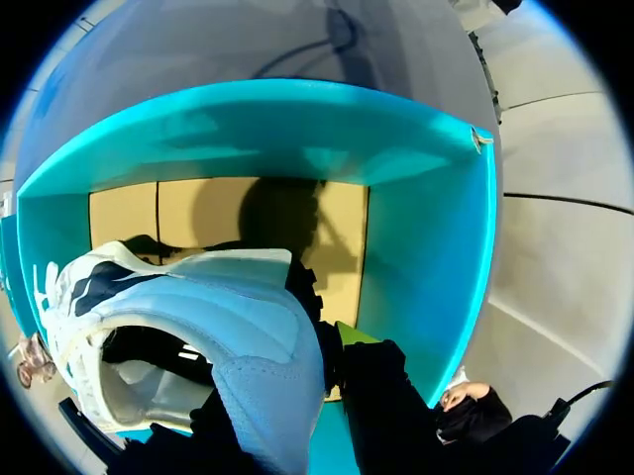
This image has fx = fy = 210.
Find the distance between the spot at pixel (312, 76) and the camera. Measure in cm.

Looks like 16.7cm.

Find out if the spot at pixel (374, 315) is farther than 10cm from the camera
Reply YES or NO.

YES

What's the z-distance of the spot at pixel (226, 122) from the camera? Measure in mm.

That's 61mm.

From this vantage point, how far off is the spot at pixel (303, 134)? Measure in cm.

7.6cm.

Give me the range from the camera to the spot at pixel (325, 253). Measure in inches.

7.7in.

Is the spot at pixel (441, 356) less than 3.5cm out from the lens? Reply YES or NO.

NO

